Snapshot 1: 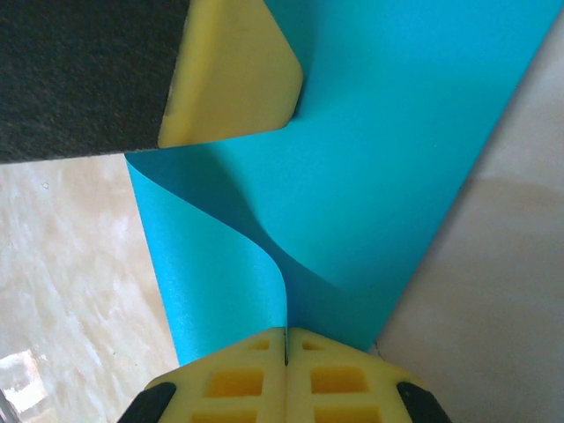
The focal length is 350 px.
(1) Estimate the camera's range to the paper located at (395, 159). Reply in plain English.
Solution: The paper located at (395, 159) sits about 76 millimeters away.
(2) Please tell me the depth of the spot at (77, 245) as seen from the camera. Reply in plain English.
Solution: Close to 165 millimeters.
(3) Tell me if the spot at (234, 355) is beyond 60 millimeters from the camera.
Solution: yes
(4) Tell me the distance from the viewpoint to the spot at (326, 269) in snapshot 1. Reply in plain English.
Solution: The depth is 88 millimeters.
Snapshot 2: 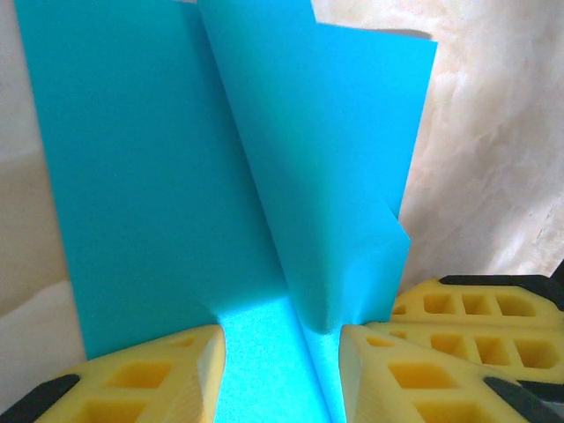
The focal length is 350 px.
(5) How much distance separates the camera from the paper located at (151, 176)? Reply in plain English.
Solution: Close to 68 millimeters.
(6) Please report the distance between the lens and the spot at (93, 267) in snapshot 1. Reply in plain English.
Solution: About 158 millimeters.
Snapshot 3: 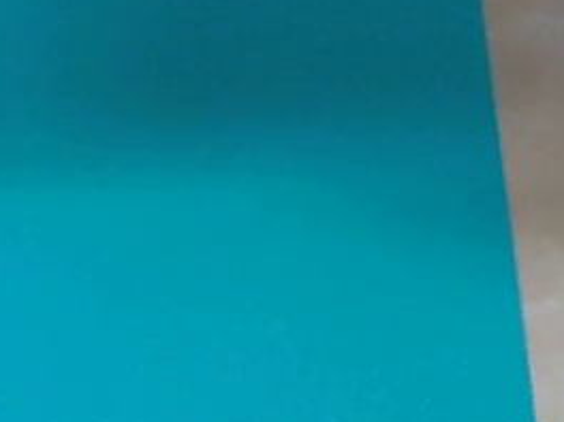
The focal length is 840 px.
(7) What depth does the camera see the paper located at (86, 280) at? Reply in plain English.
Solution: I'd estimate 138 millimeters.
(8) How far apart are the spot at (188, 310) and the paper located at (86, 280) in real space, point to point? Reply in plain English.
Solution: Somewhere around 17 millimeters.
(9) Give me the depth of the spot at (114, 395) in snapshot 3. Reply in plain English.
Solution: That's 143 millimeters.
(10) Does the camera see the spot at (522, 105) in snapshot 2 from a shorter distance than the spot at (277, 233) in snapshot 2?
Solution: no
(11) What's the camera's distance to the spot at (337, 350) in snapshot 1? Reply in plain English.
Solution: I'd estimate 76 millimeters.
